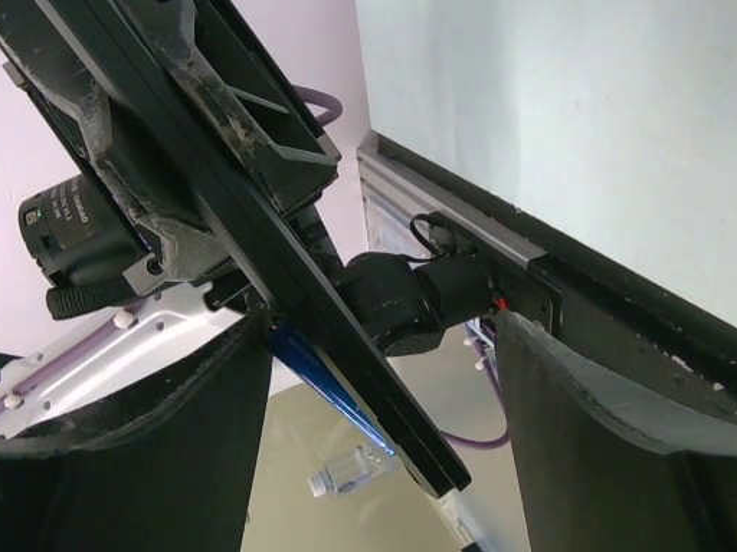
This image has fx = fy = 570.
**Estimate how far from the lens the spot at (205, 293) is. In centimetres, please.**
Roughly 31.1 centimetres from the viewpoint.

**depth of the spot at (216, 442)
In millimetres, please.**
I'd estimate 100 millimetres.

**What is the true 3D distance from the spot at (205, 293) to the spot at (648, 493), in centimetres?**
They're about 27.8 centimetres apart.

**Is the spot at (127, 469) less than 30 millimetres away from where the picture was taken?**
No

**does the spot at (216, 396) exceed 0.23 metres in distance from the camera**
No

